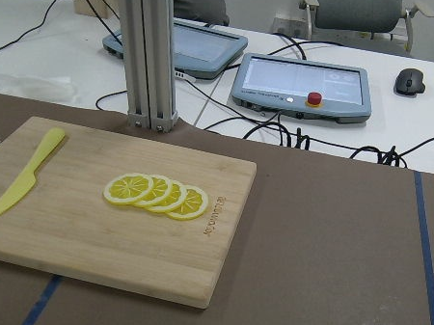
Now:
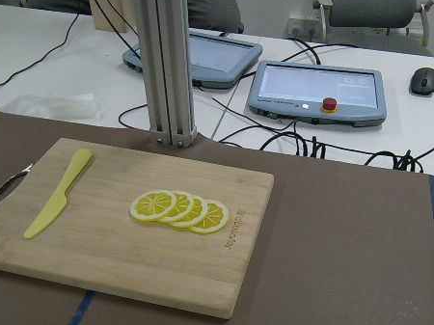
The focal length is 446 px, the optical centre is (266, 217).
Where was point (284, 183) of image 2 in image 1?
[268, 173]
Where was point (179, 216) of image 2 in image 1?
[156, 200]
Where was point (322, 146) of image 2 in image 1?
[306, 138]
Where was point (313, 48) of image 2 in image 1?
[299, 44]
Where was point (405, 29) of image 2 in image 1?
[389, 35]
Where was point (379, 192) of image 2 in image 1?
[364, 185]
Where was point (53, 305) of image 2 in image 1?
[15, 289]
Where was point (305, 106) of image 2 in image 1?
[289, 99]
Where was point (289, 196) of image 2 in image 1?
[272, 185]
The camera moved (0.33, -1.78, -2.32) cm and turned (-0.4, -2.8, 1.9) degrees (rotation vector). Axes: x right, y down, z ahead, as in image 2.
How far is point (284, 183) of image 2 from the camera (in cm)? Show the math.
Match in image 1: (268, 173)
Lens distortion: small
Without the rotation = (268, 173) rotated by (0.4, 2.8, -1.9) degrees = (288, 169)
Disparity in y = 169 - 183 = -14 px
Pixels from centre = 169 - 217 = -48 px
Depth = (focal length × move down - pixels from centre × move ahead) / disparity = (446 × (-1.78) - (-48) × (-2.32)) / (-14) = (-793.88 - 111.36) / (-14) = -905.24 / (-14) = 64.7 cm
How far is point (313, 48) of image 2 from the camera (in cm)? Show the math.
Match in image 1: (299, 44)
Lens distortion: small
Without the rotation = (299, 44) rotated by (0.4, 2.8, -1.9) degrees = (315, 38)
Disparity in y = 38 - 48 = -10 px
Pixels from centre = 38 - 217 = -179 px
Depth = (focal length × move down - pixels from centre × move ahead) / disparity = (446 × (-1.78) - (-179) × (-2.32)) / (-10) = (-793.88 - 415.28) / (-10) = -1209.16 / (-10) = 120.9 cm
